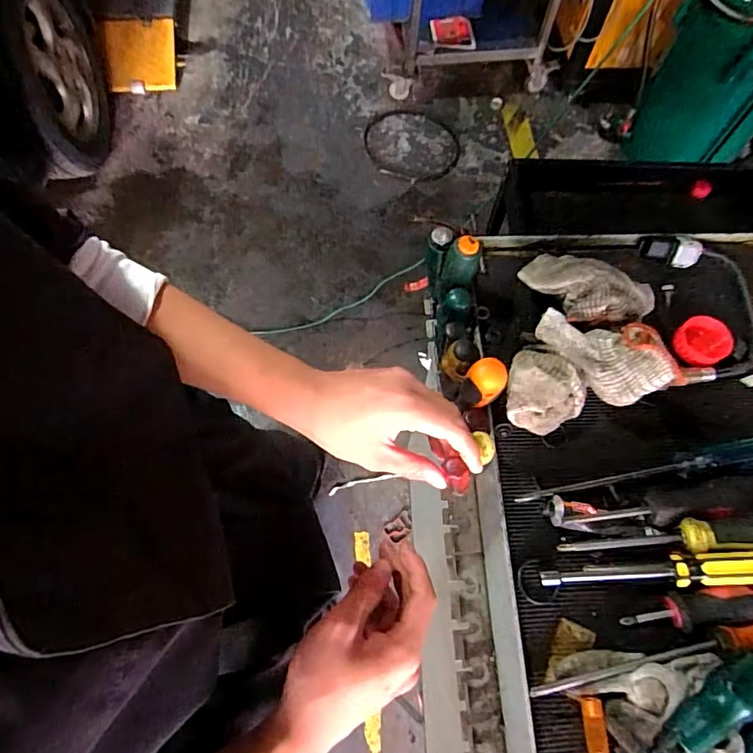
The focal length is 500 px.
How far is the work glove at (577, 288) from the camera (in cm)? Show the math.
Opposite edges: (523, 283), (653, 292)
Physical span ~ 11.8 cm
Span in the image = sqrt((653 - 523)**2 + (292 - 283)**2) = 130 px
Distance from the camera = focal length * physical span / span in the image = 500 * 11.8 / 130 = 45.4 cm
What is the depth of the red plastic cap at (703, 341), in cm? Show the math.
Opposite edges: (671, 341), (734, 341)
Physical span ~ 6.0 cm
Span in the image = 734 - 671 = 63 px
Distance from the camera = focal length * physical span / span in the image = 500 * 6.0 / 63 = 47.6 cm
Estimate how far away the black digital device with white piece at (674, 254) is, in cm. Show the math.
Opposite edges: (637, 248), (704, 251)
Physical span ~ 6.9 cm
Span in the image = sqrt((704 - 637)**2 + (251 - 248)**2) = 67 px
Distance from the camera = focal length * physical span / span in the image = 500 * 6.9 / 67 = 51.5 cm
